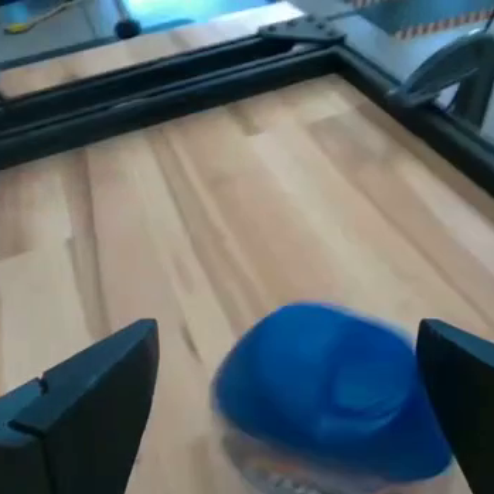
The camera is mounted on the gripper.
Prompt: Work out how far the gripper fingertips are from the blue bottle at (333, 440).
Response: roughly 2.5 cm

